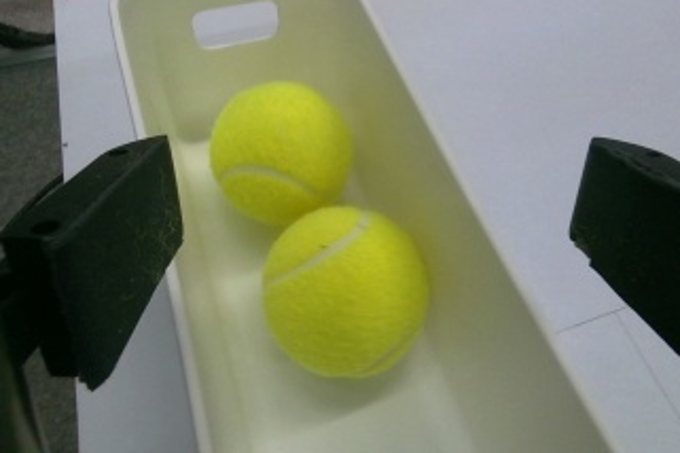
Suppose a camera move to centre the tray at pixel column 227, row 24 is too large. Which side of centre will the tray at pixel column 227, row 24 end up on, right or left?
Right

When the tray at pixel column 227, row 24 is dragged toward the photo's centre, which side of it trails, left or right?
Left

